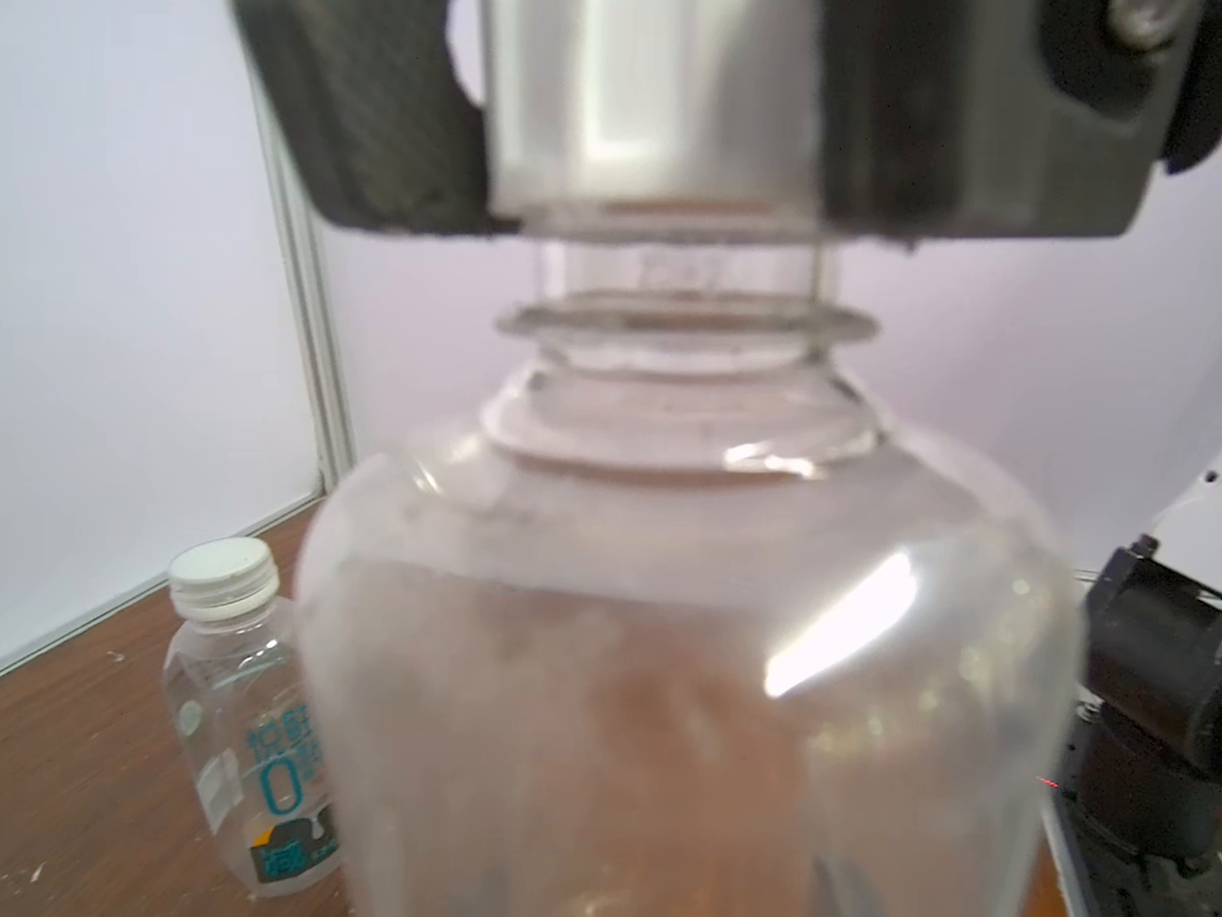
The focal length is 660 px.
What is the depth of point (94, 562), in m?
0.542
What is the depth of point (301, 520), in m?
0.694
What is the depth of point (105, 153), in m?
0.503
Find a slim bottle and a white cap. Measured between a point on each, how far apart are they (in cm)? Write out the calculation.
Slim bottle: at (230, 669), depth ≈ 29.5 cm
White cap: at (223, 579), depth ≈ 28.3 cm
Gap across the image ≈ 3.9 cm
Depth gap = 29.5 - 28.3 = 1.2 cm
Straight-line distance = √(gap across the image² + depth gap²) = √(3.9² + 1.2²) = 4.1 cm
